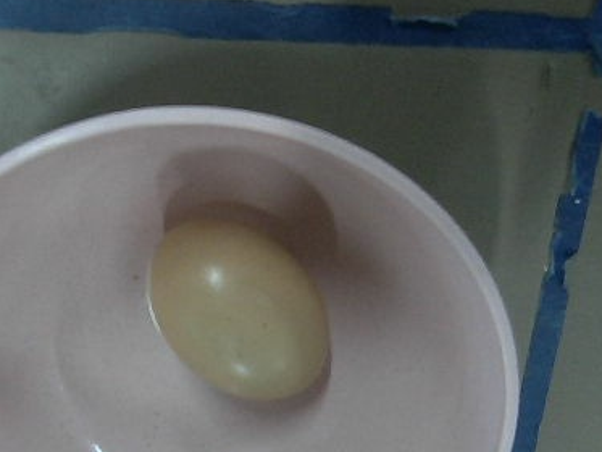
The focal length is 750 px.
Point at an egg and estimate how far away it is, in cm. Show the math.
Position in the image: (236, 305)
Edge pixels: (165, 235), (312, 382)
Apparent size = sqrt((312 - 165)^2 + (382 - 235)^2) = 208 px
Actual size ≈ 5.6 cm
Depth = focal length * actual size / apparent size = 750 * 5.6 / 208 = 20.2 cm
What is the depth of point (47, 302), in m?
0.217
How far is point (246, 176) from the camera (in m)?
0.199
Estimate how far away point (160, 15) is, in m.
0.200
